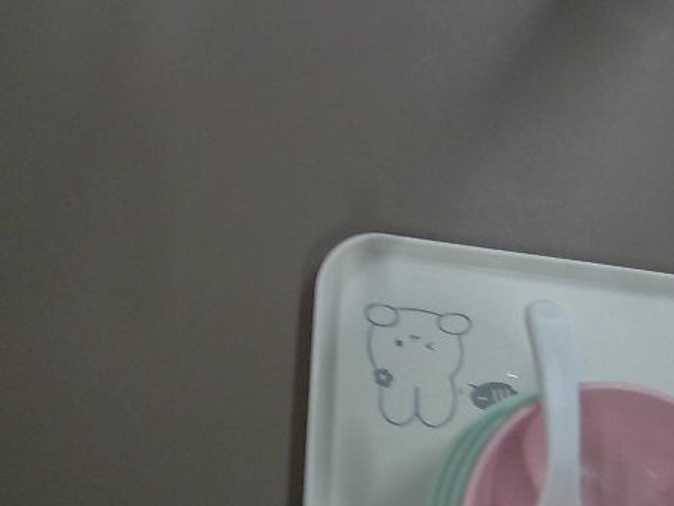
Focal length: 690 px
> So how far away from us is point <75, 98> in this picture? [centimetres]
The range from the camera to point <75, 98> is 37.6 cm.
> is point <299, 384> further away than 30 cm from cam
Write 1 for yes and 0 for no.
1
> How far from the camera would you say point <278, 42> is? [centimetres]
The distance from the camera to point <278, 42> is 41.0 cm.
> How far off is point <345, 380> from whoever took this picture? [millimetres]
From where the picture was taken, point <345, 380> is about 362 mm away.
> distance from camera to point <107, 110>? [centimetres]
Point <107, 110> sits 37.8 cm from the camera.
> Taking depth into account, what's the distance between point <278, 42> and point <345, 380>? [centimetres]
The Euclidean distance from point <278, 42> to point <345, 380> measures 20.0 cm.
